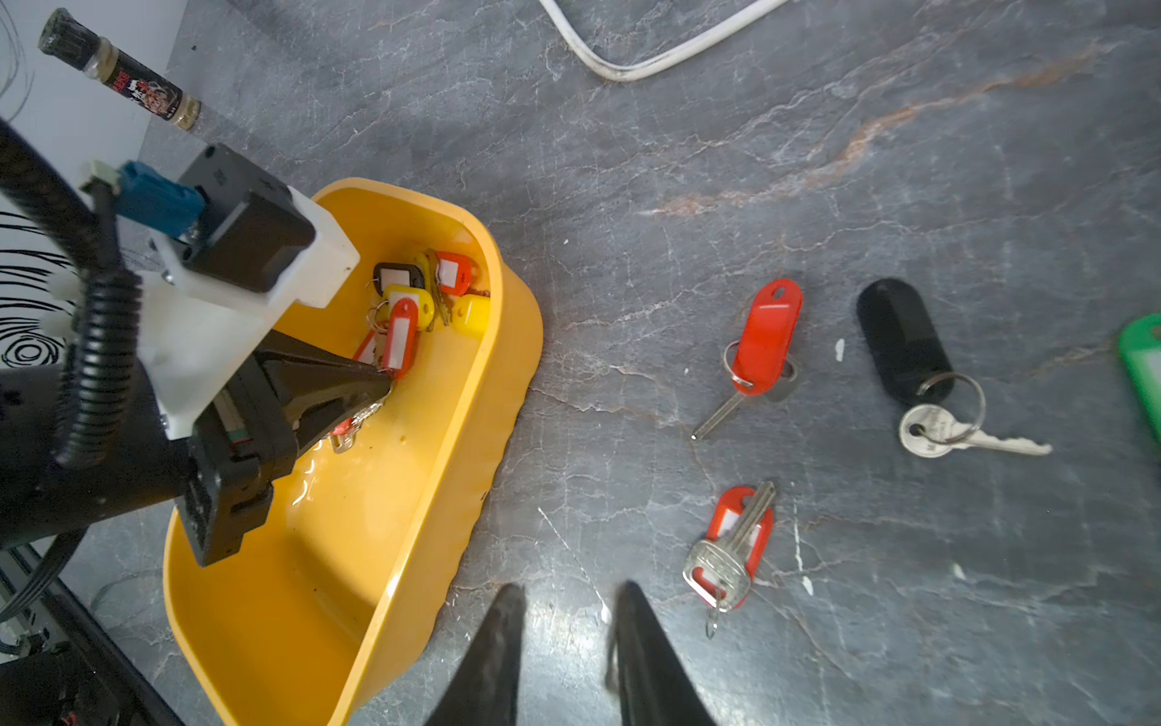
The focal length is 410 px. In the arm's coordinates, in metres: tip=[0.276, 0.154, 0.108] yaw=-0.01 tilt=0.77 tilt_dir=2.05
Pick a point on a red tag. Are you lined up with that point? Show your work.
Red tag: at (771, 321)
Spot straight below the gripper: (662, 523)
Gap right in the picture: about 0.051 m
Gap up in the picture: about 0.081 m
Picture right, in the arm's axes = (cos(yaw), sin(yaw)) = (cos(-0.01), sin(-0.01)) = (1.000, -0.010)
Picture up, in the arm's axes = (-sin(yaw), cos(yaw)) = (0.010, 1.000)
Move = gap right * picture right + gap up * picture up = 0.051 * (1.000, -0.010) + 0.081 * (0.010, 1.000) = (0.052, 0.080) m
New position = tip + move = (0.276, 0.154) + (0.052, 0.080) = (0.328, 0.234) m
Distance to move = sqrt(0.052^2 + 0.080^2) = 0.095 m
Lined up (within 0.02 m)? 0.095 >= 0.02, so no
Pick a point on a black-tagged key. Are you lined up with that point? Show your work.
Black-tagged key: at (901, 336)
Spot straight below the gripper: (662, 523)
Gap right in the picture: about 0.096 m
Gap up in the picture: about 0.071 m
Picture right, in the arm's axes = (cos(yaw), sin(yaw)) = (cos(-0.01), sin(-0.01)) = (1.000, -0.010)
Picture up, in the arm's axes = (-sin(yaw), cos(yaw)) = (0.010, 1.000)
Move = gap right * picture right + gap up * picture up = 0.096 * (1.000, -0.010) + 0.071 * (0.010, 1.000) = (0.097, 0.070) m
New position = tip + move = (0.276, 0.154) + (0.097, 0.070) = (0.373, 0.224) m
Distance to move = sqrt(0.097^2 + 0.070^2) = 0.120 m
Lined up (within 0.02 m)? 0.120 >= 0.02, so no
